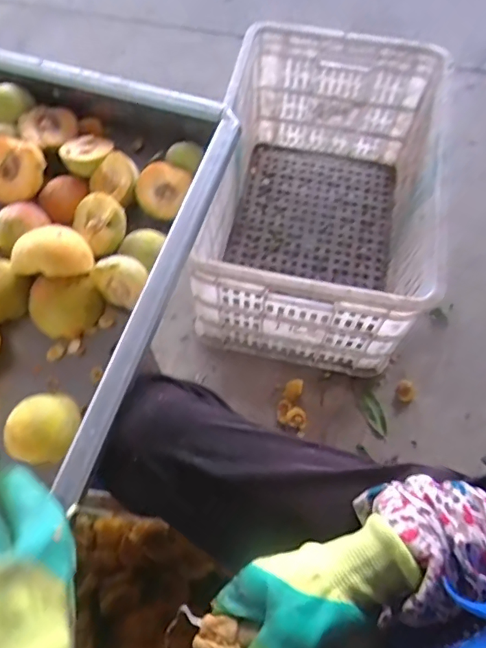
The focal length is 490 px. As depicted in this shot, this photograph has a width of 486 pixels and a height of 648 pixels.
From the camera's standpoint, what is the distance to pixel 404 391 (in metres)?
0.86

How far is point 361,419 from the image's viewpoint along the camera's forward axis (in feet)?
2.78

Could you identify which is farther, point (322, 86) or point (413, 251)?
point (322, 86)

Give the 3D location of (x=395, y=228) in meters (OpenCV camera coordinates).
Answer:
(0.298, -0.187, 0.956)

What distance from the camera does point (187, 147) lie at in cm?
52.0

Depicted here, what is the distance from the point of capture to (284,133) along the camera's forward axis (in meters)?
1.08

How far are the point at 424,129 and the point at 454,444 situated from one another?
0.63 metres

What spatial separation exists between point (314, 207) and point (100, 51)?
29.93 inches

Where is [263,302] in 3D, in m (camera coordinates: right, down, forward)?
(0.030, -0.031, 0.714)

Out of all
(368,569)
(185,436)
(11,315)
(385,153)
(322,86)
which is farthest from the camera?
(385,153)

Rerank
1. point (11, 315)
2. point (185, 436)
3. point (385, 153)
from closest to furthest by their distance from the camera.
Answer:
point (185, 436)
point (11, 315)
point (385, 153)

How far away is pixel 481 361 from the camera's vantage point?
951 mm

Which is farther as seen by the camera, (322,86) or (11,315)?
(322,86)

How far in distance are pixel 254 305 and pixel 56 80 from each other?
1.262 ft

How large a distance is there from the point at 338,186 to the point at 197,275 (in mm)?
509

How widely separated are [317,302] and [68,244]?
13.95 inches

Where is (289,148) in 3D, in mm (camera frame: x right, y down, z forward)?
(104, -389, 1086)

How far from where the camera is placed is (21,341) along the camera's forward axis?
47.8 centimetres

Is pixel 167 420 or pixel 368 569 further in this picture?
pixel 167 420

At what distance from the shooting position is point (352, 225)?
3.317ft

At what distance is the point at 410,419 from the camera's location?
852 millimetres

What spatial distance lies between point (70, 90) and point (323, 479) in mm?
483

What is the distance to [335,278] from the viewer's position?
981 mm
